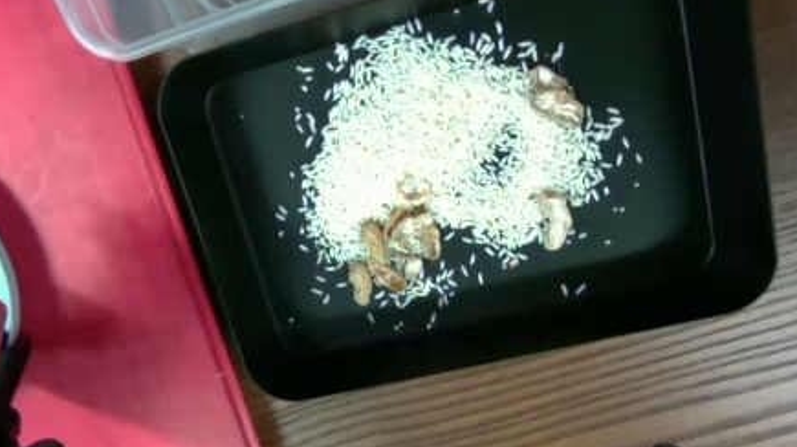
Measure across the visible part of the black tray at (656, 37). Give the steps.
Real span ~ 27.9 cm
Edges: (187, 220), (758, 101)
Span in pixels = sqrt((758 - 187)**2 + (220 - 101)**2) = 583 px
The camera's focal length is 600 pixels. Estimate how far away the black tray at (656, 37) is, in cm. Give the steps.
Depth = focal length * real span / span in pixels = 600 * 27.9 / 583 = 28.7 cm
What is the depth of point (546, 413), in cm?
35.0
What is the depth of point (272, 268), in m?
0.34
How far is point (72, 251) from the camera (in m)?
0.36
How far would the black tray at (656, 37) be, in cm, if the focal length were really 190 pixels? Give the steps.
Depth = focal length * real span / span in pixels = 190 * 27.9 / 583 = 9.1 cm
